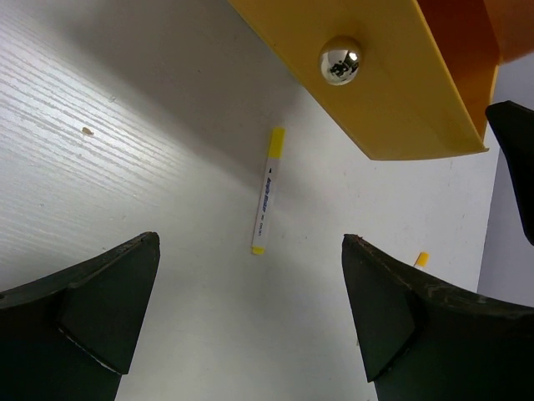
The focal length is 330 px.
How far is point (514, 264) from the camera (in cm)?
75.2
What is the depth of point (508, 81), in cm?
72.3
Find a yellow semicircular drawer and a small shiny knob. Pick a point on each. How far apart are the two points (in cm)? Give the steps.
Yellow semicircular drawer: at (418, 96), depth ≈ 17.6 cm
Small shiny knob: at (340, 58), depth ≈ 15.9 cm
Difference across the image ≈ 4.8 cm
Depth difference = 17.6 - 15.9 = 1.7 cm
Total distance = √(difference across the image² + depth difference²) = √(4.8² + 1.7²) = 5.1 cm
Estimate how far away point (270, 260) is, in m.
0.325
